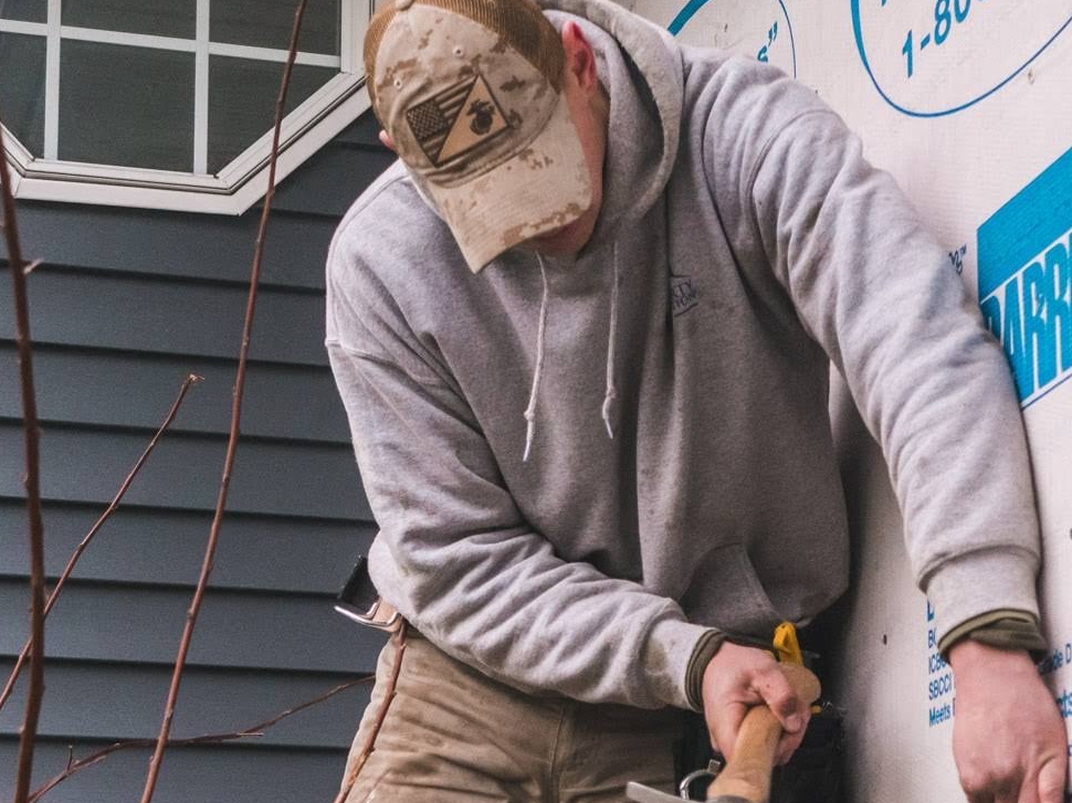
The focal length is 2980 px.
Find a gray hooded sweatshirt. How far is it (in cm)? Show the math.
Position in the image: (672, 391)
Edge pixels: (357, 447), (994, 340)
Apparent span = sqrt((994 - 357)^2 + (447 - 340)^2) = 646 px
True span: about 56.4 cm
Depth = focal length * true span / apparent span = 2980 * 56.4 / 646 = 260.2 cm
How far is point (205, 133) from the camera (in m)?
3.709
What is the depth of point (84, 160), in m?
3.647
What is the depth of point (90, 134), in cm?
366.1
